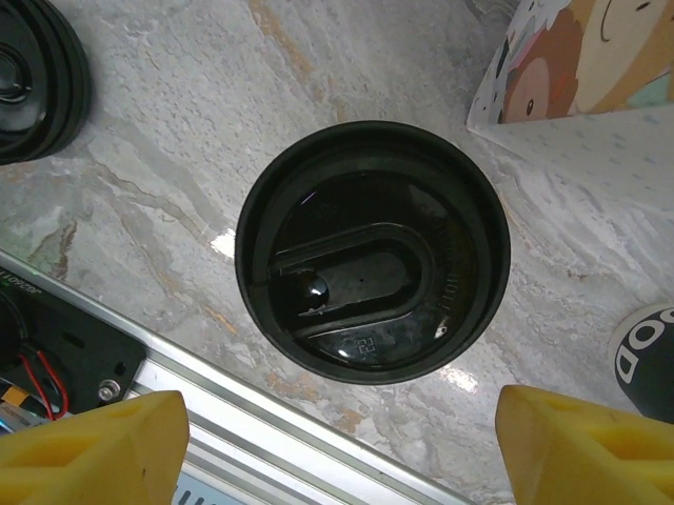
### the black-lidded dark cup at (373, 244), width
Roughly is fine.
8 centimetres

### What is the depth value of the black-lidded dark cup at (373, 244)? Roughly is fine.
12 centimetres

